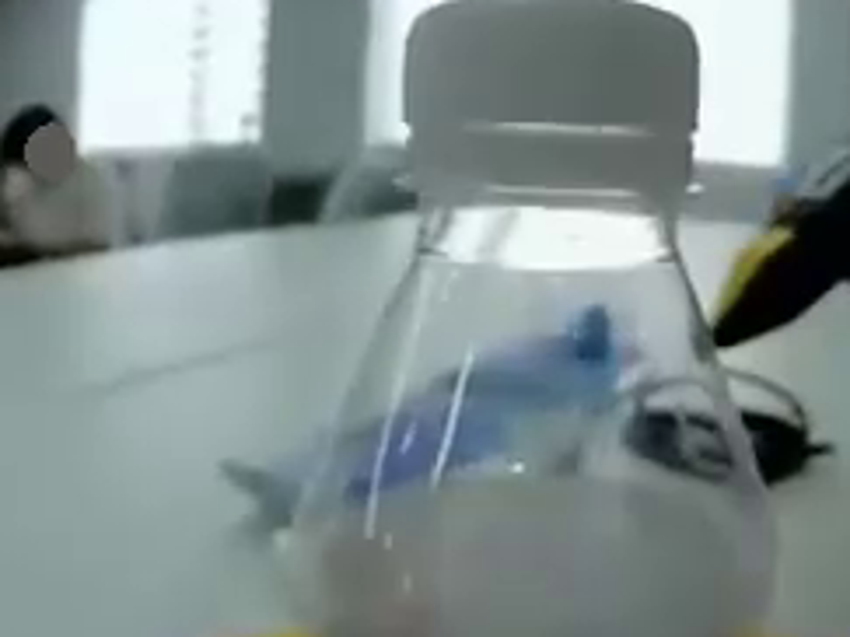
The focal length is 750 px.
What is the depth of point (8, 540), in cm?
26.0
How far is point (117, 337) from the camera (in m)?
0.593
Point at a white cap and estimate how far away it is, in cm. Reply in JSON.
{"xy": [533, 85], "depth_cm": 7.3}
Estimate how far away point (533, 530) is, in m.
0.071
